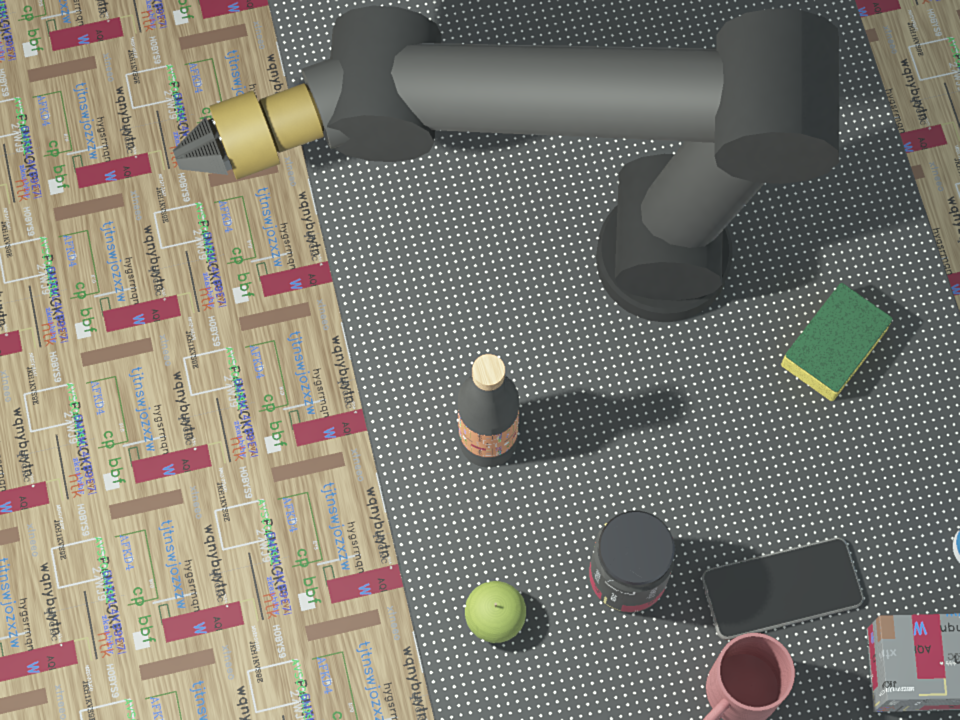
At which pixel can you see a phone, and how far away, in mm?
(782, 588), 2051 mm

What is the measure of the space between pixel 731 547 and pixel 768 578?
0.050 meters

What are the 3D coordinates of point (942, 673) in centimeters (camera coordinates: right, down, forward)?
(44.6, 30.2, 196.0)

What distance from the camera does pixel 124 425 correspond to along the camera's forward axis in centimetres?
281.3

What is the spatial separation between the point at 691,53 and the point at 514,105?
0.587 feet

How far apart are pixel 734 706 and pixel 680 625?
0.134 m

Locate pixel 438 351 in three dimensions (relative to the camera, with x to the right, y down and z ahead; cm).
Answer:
(-4.4, -0.9, 214.1)

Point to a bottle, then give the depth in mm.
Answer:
(488, 414), 1951 mm

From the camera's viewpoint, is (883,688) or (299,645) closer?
(883,688)

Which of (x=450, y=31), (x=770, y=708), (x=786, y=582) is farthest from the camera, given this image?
(x=450, y=31)

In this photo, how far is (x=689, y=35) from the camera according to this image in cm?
225.8

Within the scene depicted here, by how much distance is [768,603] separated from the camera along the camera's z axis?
2046 millimetres

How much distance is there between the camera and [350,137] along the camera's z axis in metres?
1.991

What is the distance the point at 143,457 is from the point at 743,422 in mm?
1007

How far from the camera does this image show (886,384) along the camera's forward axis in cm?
212.8

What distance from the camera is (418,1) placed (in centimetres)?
227.3

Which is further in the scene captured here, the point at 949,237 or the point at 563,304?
the point at 949,237

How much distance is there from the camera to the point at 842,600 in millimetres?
2046

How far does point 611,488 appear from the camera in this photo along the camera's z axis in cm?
209.3
